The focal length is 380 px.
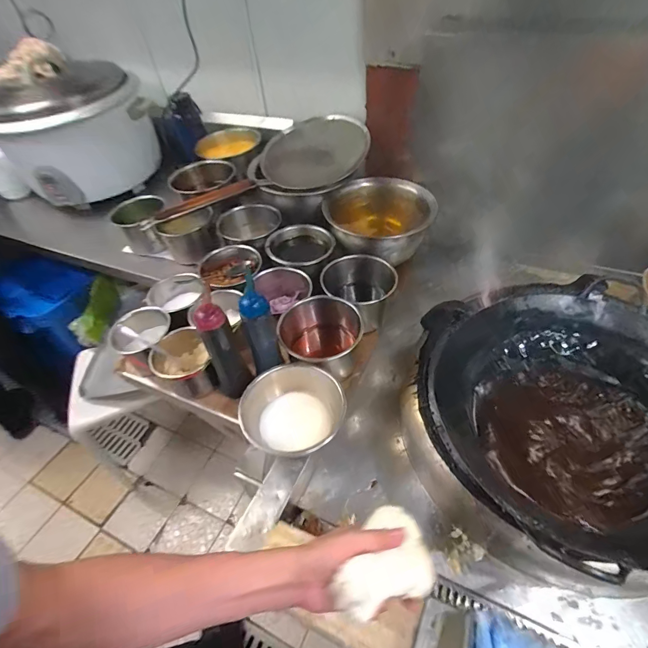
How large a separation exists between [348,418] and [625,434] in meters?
0.46

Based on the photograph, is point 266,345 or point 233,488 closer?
point 266,345

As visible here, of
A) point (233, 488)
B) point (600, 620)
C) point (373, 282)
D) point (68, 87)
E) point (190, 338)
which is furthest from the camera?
point (233, 488)

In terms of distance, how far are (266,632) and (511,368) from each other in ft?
3.41

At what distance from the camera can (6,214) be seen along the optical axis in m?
1.32

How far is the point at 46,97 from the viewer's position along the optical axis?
1.01 meters

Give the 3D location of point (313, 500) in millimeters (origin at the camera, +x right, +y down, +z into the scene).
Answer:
(-17, 307, 650)

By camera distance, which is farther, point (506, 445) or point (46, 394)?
point (46, 394)

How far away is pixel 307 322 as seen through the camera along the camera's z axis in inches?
30.91

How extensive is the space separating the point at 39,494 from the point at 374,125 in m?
1.68

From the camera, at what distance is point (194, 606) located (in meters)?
0.36

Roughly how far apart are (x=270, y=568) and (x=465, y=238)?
0.93 meters

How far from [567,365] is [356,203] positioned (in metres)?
0.60

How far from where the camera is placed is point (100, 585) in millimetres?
351

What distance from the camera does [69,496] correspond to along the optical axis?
1406 millimetres

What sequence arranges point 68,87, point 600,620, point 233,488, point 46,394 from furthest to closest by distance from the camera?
point 46,394, point 233,488, point 68,87, point 600,620

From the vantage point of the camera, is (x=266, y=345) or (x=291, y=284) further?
(x=291, y=284)

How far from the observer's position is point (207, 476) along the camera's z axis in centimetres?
141.2

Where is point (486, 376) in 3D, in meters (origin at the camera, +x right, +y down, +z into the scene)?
(0.289, 0.093, 0.661)

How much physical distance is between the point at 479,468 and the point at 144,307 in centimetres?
69.4

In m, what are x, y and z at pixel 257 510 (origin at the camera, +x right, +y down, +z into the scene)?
(-0.102, 0.288, 0.579)

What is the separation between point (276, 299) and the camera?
879mm

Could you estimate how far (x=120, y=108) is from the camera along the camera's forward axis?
1.07 metres
